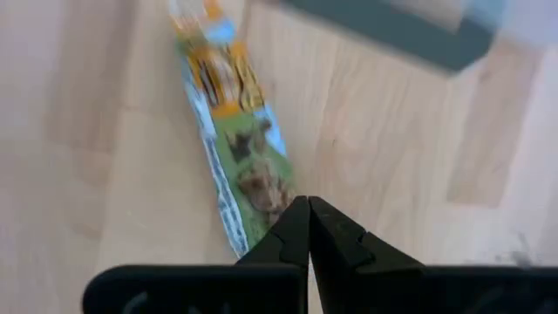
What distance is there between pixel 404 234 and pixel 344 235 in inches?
4.68

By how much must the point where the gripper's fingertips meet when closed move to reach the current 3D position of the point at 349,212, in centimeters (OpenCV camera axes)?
(2.8, 1.2, 4.9)

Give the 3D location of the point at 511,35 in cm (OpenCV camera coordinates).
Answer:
(14.4, -7.7, 17.4)

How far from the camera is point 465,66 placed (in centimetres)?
16.7

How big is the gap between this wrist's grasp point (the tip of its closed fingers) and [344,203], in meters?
0.05

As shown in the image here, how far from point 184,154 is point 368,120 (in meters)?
0.10

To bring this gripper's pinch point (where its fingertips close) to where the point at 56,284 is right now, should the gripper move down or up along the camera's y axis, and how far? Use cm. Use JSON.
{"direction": "down", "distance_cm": 3.7}

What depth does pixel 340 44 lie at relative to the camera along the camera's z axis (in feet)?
0.47

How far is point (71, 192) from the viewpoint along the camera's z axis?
0.12m

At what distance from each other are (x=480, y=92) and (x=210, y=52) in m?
0.16

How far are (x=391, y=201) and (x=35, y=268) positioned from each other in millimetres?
177

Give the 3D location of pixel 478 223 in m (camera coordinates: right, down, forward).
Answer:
(0.132, 0.044, 0.187)

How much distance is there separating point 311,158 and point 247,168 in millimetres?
43

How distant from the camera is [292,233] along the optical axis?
72 millimetres

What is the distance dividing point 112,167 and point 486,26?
0.22 metres

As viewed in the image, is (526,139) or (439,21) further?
(526,139)

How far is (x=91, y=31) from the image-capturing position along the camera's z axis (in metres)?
0.12

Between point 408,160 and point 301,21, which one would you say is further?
point 408,160

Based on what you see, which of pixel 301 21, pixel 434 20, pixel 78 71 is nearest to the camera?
pixel 78 71

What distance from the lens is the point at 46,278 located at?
12.2 centimetres

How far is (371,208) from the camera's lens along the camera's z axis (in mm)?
162

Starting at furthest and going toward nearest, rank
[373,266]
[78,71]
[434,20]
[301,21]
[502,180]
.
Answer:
[502,180]
[434,20]
[301,21]
[78,71]
[373,266]

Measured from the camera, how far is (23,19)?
108mm

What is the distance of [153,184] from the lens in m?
0.13

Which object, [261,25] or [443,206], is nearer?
[261,25]

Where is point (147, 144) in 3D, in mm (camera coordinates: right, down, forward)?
(-59, -6, 126)

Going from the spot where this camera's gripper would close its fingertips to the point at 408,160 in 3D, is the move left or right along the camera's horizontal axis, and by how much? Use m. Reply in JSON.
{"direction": "right", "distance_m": 0.064}
